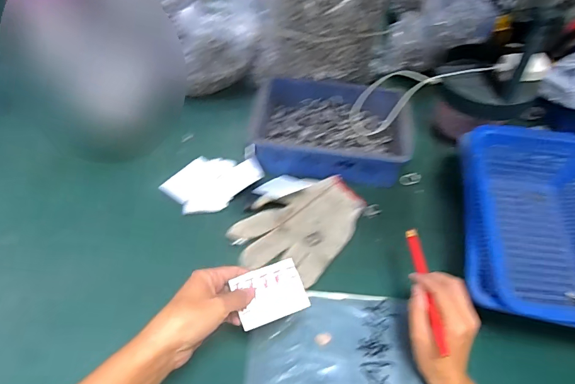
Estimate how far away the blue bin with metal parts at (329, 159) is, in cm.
63.0
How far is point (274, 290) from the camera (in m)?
0.399
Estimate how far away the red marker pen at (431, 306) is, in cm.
43.2
